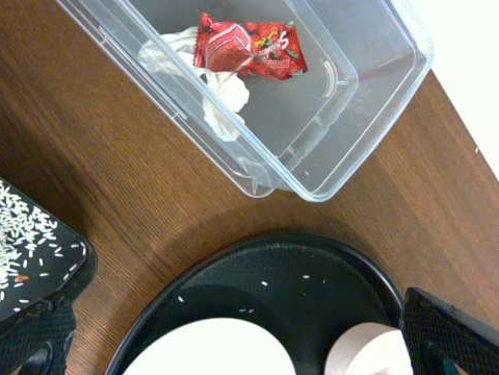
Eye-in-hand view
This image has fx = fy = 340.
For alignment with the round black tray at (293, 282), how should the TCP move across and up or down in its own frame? Right: 2.2 inches, then down: 6.9 inches.
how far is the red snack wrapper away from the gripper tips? 10.5 inches.
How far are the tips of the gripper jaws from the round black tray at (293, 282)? 10.9 inches.
